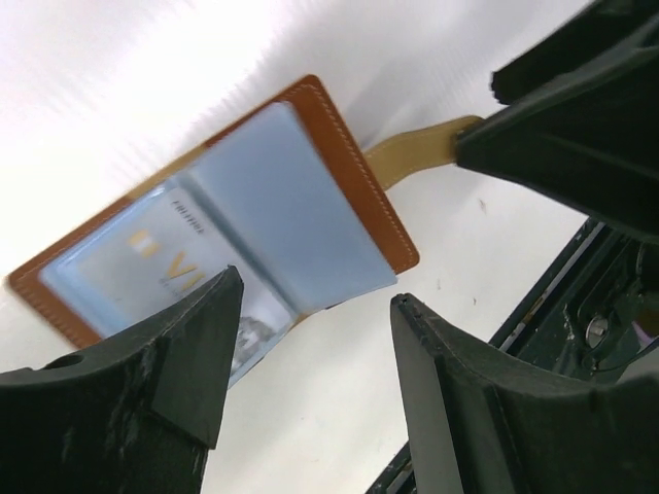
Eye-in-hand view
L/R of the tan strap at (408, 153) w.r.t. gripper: right
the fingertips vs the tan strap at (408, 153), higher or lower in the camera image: lower
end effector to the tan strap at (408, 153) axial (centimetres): 6.9
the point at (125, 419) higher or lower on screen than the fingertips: lower
